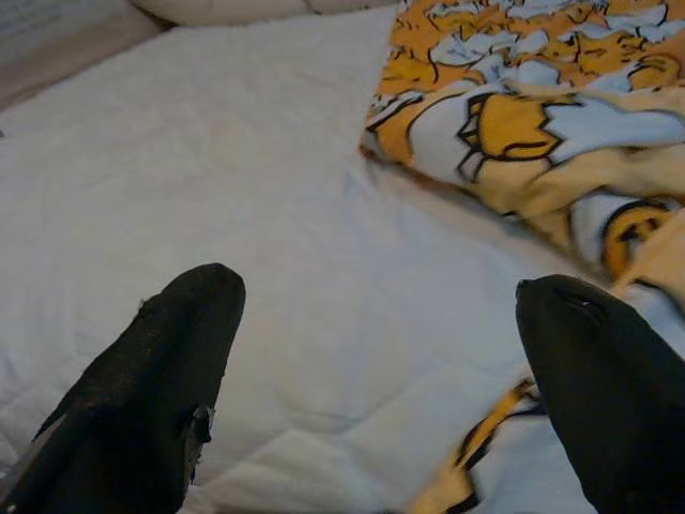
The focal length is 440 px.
The surface at (493,358) and the surface at (446,100) are 24.8 cm apart.
Relative to the camera, the surface at (632,358) sits at a depth of 6.7 cm.
From the viewpoint of this photo, the surface at (446,100) is 41.2 cm away.
From the lens, the surface at (298,389) is about 30.3 cm away.
The distance between the lens and the surface at (588,20) is 75.8 cm.
